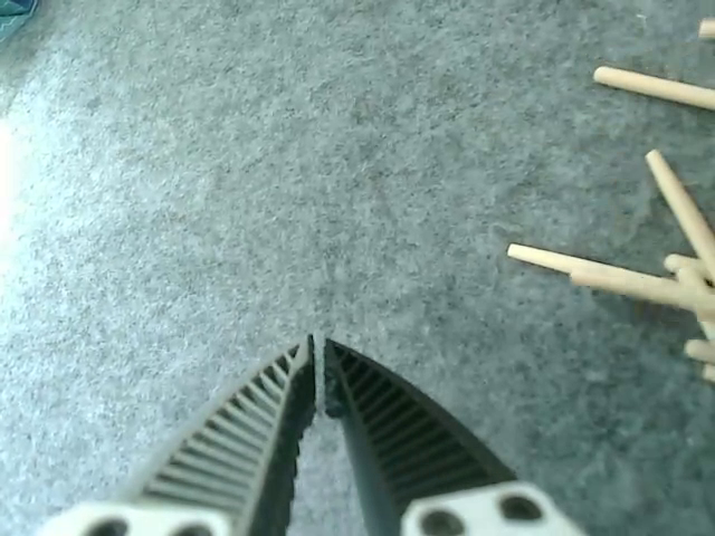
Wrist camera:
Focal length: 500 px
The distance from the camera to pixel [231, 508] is 0.076 m.
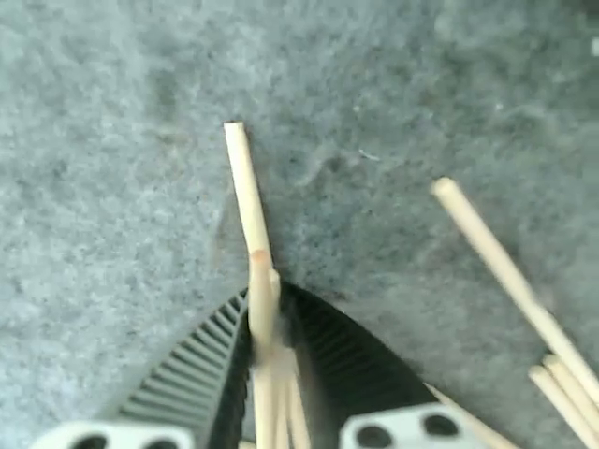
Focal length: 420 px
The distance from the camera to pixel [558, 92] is 0.099 m.
